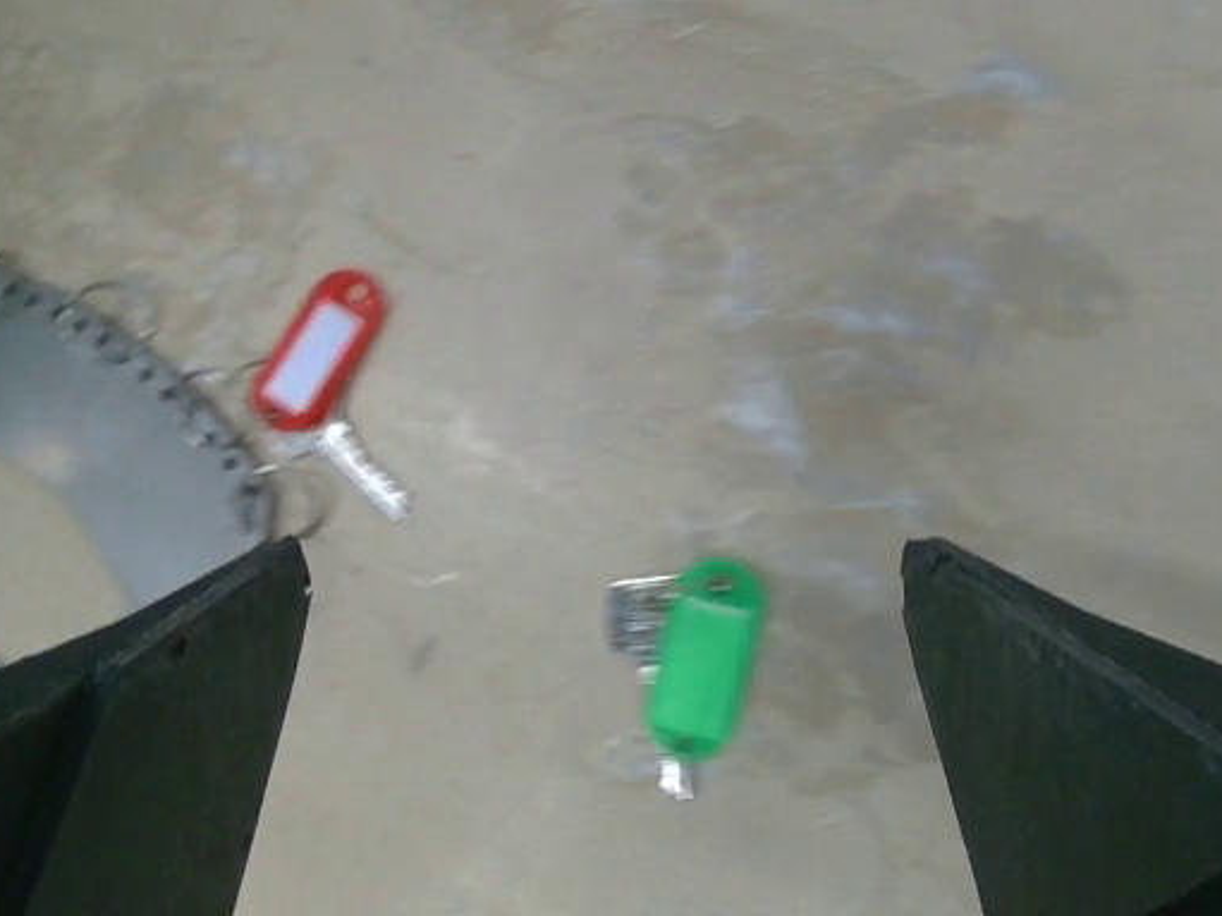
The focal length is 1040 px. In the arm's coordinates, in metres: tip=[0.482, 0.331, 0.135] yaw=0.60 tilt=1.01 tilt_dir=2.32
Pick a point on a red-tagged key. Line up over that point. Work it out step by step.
Red-tagged key: at (297, 383)
Where the gripper would land: (715, 542)
Gap right in the image ≈ -0.112 m
Gap up in the image ≈ 0.042 m
Image right, in the arm's axes = (cos(yaw), sin(yaw)) = (cos(0.60), sin(0.60)) = (0.825, 0.565)
Image up, in the arm's axes = (-sin(yaw), cos(yaw)) = (-0.565, 0.825)
Move = gap right · image right + gap up · image up = -0.112 · (0.825, 0.565) + 0.042 · (-0.565, 0.825) = (-0.116, -0.029) m
New position = tip + move = (0.482, 0.331) + (-0.116, -0.029) = (0.366, 0.302) m
Length of the move = √((-0.116)² + (-0.029)²) = 0.120 m
Lined up to begin with (within 0.02 m)? 0.120 ≥ 0.02, so no
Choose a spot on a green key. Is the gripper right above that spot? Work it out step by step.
Green key: at (721, 599)
Where the gripper would land: (715, 542)
Gap right in the image ≈ 0.002 m
Gap up in the image ≈ -0.013 m
Image right, in the arm's axes = (cos(yaw), sin(yaw)) = (cos(0.60), sin(0.60)) = (0.825, 0.565)
Image up, in the arm's axes = (-sin(yaw), cos(yaw)) = (-0.565, 0.825)
Move = gap right · image right + gap up · image up = 0.002 · (0.825, 0.565) + (-0.013) · (-0.565, 0.825) = (0.009, -0.010) m
New position = tip + move = (0.482, 0.331) + (0.009, -0.010) = (0.491, 0.321) m
Length of the move = √(0.009² + (-0.010)²) = 0.013 m
Lined up (within 0.02 m)? 0.013 < 0.02, so yes
